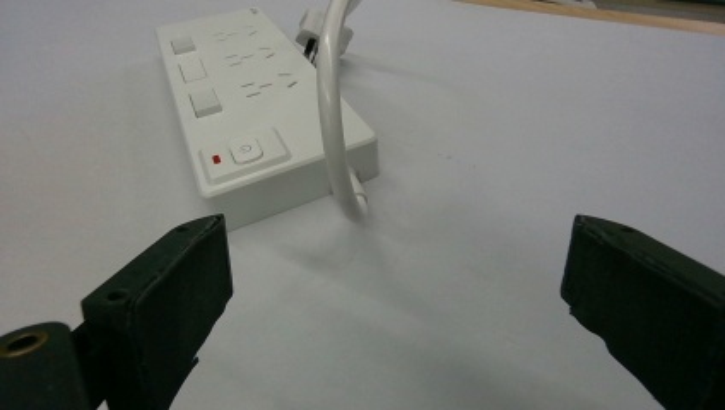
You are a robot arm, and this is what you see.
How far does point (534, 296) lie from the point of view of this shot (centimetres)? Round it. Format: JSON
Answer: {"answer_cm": 14}
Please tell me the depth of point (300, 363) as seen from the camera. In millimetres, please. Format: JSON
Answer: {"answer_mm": 130}
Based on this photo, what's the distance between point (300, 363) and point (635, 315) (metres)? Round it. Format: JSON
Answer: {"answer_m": 0.10}
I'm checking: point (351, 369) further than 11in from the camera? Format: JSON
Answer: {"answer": false}
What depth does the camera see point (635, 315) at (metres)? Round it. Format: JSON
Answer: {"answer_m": 0.07}
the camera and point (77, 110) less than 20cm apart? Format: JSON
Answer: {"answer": false}
